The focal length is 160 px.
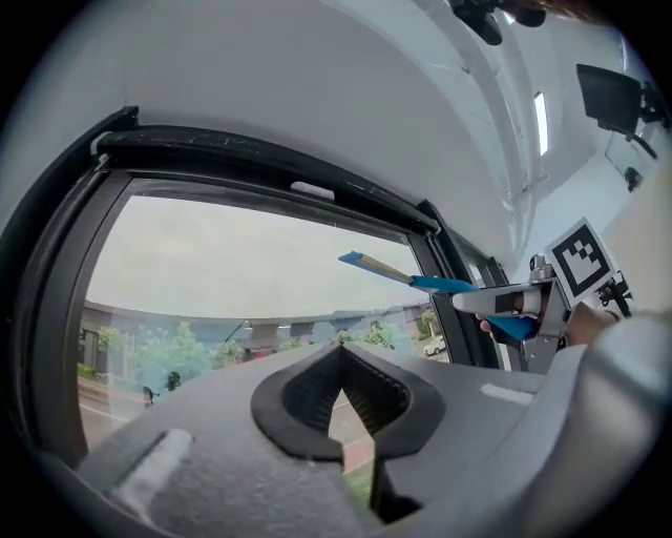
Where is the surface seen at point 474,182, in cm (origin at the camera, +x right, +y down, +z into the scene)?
(51.2, -31.7, 44.8)

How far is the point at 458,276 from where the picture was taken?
1.331 feet

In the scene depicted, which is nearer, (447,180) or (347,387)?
(347,387)

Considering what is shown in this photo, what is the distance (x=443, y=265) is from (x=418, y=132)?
0.37 meters

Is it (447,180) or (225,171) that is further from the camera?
(447,180)

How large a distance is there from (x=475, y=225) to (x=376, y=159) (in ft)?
2.60

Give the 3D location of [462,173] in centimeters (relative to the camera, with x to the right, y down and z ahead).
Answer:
(42.4, -31.6, 41.5)

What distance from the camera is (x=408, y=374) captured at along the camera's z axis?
2.46 inches

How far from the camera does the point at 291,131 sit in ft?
0.89

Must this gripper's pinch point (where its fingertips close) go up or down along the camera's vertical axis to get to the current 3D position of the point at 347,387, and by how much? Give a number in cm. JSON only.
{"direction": "down", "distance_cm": 3.2}

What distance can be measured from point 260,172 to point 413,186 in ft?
1.51

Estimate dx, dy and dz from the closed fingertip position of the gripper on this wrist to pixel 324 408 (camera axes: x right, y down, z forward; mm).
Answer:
(-16, 34, -32)

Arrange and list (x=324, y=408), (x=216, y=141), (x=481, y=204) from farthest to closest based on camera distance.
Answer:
(x=481, y=204)
(x=216, y=141)
(x=324, y=408)

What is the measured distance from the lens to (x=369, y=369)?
0.08m

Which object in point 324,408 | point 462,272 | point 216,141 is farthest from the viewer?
point 462,272

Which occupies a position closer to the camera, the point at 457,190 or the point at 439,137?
the point at 439,137

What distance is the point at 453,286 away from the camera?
7.59 inches

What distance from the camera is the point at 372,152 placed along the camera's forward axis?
346 mm

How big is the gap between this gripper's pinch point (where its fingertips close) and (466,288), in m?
0.18

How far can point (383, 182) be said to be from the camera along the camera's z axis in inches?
17.22

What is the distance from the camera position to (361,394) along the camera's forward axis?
0.08 metres

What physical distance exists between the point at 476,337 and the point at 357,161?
55.7 cm

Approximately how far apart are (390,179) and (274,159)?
1.150ft

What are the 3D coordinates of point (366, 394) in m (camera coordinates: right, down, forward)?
(0.016, 0.074, 0.076)

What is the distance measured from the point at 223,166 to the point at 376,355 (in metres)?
0.29

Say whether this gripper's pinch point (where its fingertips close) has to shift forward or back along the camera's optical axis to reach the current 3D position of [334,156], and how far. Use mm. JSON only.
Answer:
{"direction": "forward", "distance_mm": 232}

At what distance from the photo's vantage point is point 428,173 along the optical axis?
41.7 cm
